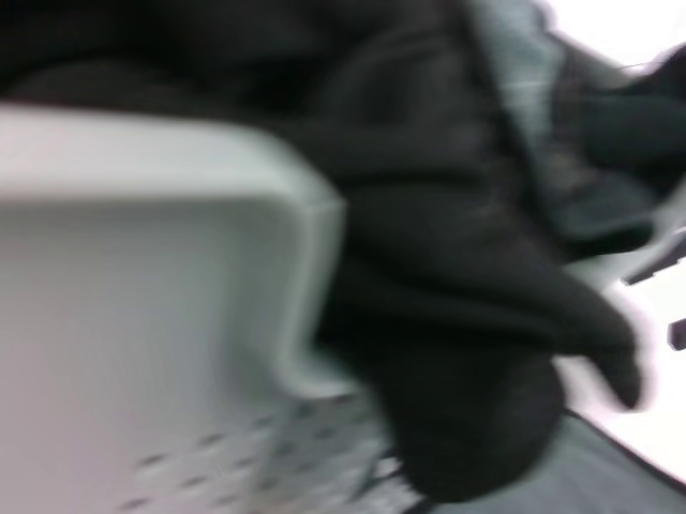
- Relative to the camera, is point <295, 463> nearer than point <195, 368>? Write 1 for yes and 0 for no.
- 0
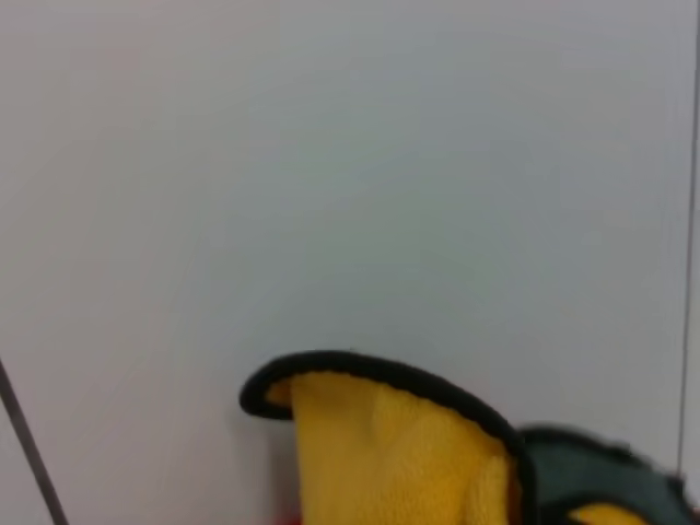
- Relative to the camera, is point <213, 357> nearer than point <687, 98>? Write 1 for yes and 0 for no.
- 1
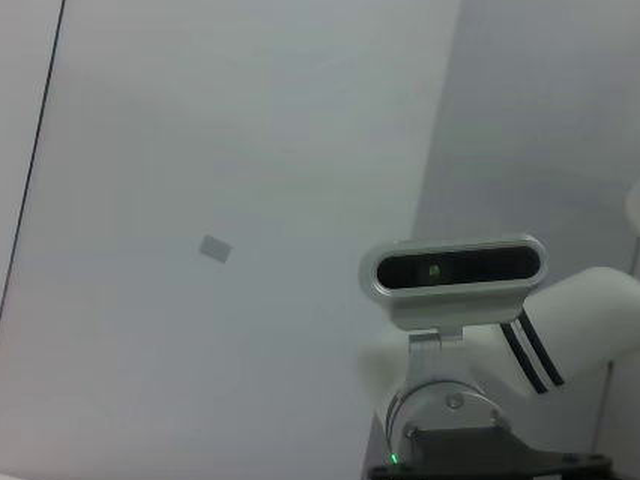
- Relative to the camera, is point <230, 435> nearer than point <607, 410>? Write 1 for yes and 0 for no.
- 1
